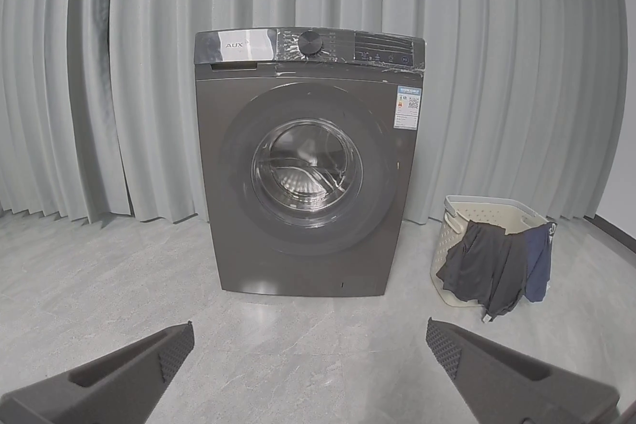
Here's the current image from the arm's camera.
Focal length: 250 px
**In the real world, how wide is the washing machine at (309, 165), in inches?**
About 22.8 inches.

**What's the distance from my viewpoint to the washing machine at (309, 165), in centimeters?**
About 67.3 centimeters.

